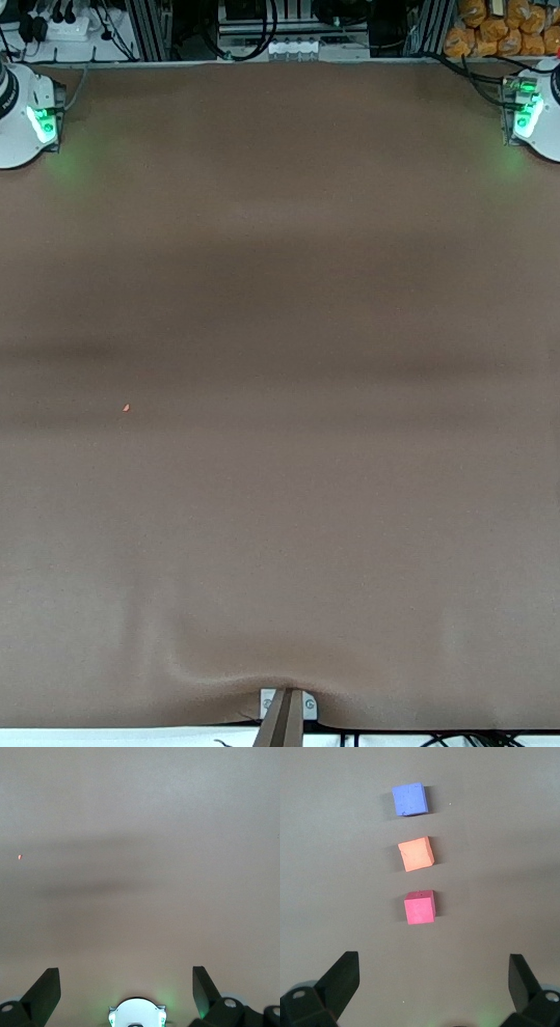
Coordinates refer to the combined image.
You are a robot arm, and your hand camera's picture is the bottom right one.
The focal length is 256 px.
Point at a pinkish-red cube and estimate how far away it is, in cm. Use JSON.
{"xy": [419, 908], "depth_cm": 57.1}
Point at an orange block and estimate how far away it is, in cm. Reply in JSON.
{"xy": [417, 853], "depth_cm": 54.1}
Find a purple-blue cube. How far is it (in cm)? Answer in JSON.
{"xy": [411, 800], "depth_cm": 52.3}
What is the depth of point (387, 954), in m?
0.658
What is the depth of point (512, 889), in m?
0.619
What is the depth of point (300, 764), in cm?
56.3
